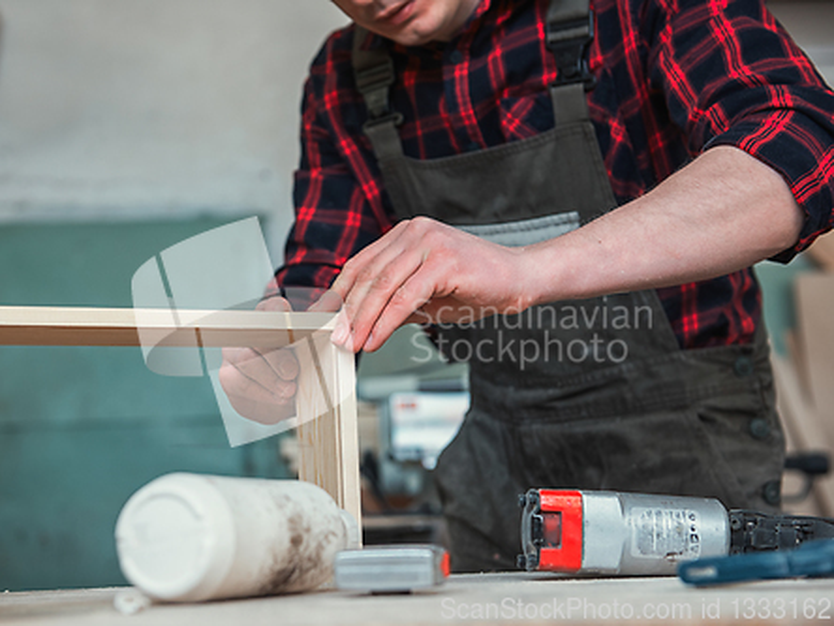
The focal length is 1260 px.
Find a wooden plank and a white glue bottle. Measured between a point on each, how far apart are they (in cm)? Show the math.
Wooden plank: pixel (113, 328), depth ≈ 107.0 cm
White glue bottle: pixel (230, 536), depth ≈ 82.6 cm
Gap in the image plane ≈ 18.3 cm
Depth gap = 107.0 − 82.6 = 24.4 cm
Straight-line distance = √(gap in the image plane² + depth gap²) = √(18.3² + 24.4²) = 30.5 cm
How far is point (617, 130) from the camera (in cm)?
140.3
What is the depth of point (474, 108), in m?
1.49
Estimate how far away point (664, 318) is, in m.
1.42
